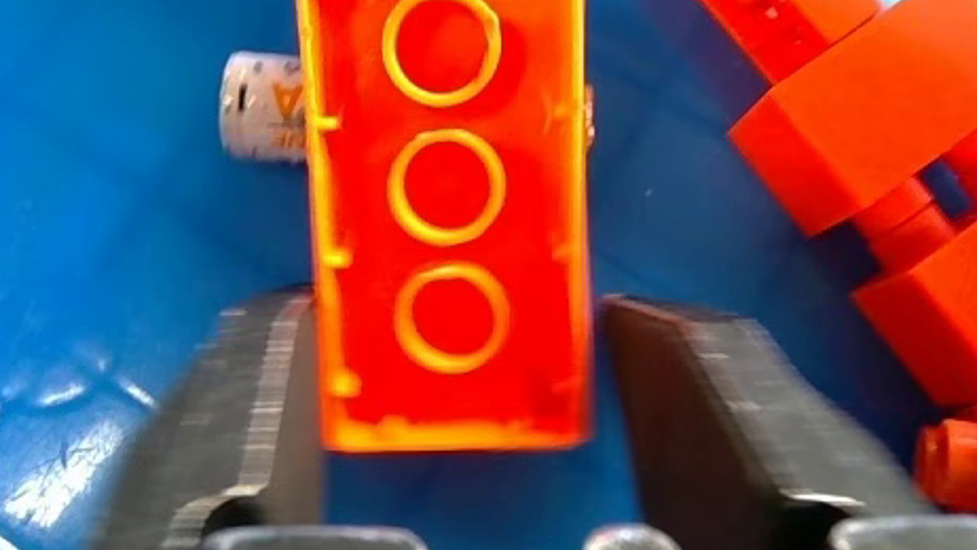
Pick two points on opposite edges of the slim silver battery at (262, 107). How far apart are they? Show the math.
Physical size ≈ 1.4 cm
Opposite edges: (262, 53), (262, 159)
Size in the image = 159 − 53 = 106 px
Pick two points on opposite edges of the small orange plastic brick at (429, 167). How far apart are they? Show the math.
Physical size ≈ 3.0 cm
Opposite edges: (310, 170), (582, 165)
Size in the image = √((582 − 310)² + (170 − 165)²) = 272 px
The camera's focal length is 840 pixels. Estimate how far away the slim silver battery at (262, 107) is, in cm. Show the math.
Depth = focal length × physical size ÷ size in the image = 840 × 1.4 ÷ 106 = 11.1 cm
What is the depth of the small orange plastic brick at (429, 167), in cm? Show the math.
Depth = focal length × physical size ÷ size in the image = 840 × 3.0 ÷ 272 = 9.3 cm
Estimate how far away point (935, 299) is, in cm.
9.8
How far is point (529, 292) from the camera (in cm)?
9.4
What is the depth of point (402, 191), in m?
0.094
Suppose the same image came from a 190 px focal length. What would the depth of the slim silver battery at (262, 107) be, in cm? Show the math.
Depth = focal length × physical size ÷ size in the image = 190 × 1.4 ÷ 106 = 2.5 cm
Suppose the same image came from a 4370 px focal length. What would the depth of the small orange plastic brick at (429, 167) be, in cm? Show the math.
Depth = focal length × physical size ÷ size in the image = 4370 × 3.0 ÷ 272 = 48.2 cm
